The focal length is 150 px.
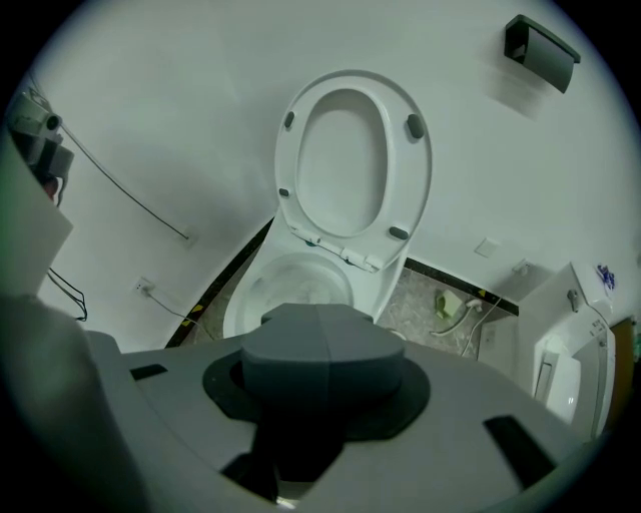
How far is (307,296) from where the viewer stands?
58.0 cm

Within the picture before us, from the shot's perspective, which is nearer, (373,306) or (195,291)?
(373,306)

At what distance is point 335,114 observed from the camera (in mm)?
243

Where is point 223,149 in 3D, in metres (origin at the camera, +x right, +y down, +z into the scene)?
(-0.490, -0.526, 0.596)

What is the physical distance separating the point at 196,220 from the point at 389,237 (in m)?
0.84

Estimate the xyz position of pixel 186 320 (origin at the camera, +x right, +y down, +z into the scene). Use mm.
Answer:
(-782, 387, 667)

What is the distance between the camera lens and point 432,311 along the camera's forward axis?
2.276 feet

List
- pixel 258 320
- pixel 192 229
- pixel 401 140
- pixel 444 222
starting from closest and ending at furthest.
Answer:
pixel 401 140 < pixel 258 320 < pixel 444 222 < pixel 192 229

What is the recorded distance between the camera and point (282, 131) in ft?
1.00

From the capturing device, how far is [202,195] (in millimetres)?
605

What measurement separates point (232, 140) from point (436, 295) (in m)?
1.41

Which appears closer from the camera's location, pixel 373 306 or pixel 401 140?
pixel 401 140

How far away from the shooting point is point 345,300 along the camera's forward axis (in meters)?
0.45

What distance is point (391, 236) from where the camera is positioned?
300 mm

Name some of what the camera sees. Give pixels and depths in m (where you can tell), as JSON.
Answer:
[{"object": "bowl", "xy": [296, 285], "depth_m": 0.552}, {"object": "dark box", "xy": [541, 41]}]

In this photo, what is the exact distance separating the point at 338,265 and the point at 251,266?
274mm

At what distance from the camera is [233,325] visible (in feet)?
1.17

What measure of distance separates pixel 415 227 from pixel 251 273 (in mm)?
455
